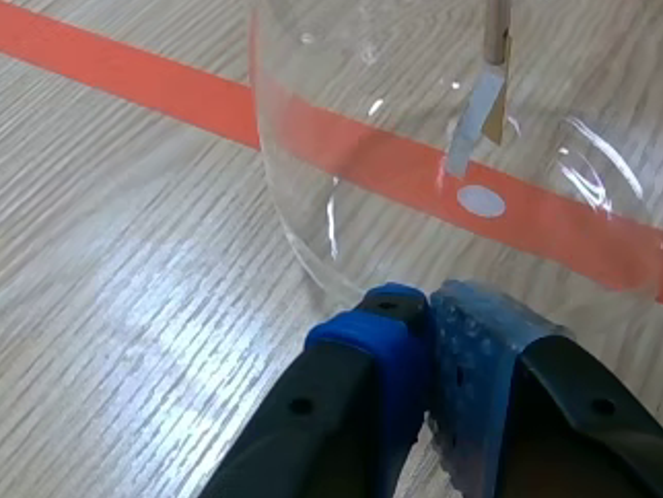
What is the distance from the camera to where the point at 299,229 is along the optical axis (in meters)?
0.194

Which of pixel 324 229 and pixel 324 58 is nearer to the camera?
pixel 324 229

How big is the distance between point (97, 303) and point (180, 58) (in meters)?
0.089

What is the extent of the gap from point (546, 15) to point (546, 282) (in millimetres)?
100

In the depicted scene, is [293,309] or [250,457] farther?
[293,309]

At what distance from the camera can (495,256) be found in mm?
183

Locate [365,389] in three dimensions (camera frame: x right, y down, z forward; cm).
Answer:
(0.5, 2.1, 11.7)

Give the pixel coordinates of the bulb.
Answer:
[515, 46]

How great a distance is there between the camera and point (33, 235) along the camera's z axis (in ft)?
0.663

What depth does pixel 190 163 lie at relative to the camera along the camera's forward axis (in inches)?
8.41

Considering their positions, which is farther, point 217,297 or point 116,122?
point 116,122

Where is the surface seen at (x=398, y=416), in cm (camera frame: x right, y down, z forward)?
(1.1, 2.8, 13.2)

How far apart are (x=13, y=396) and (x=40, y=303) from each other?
2.4cm

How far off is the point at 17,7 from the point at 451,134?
15.3cm

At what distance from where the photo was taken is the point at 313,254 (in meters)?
0.189

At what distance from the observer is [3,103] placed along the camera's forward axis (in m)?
0.236

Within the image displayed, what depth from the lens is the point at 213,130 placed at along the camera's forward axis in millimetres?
221

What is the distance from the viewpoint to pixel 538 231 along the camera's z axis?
0.609 ft
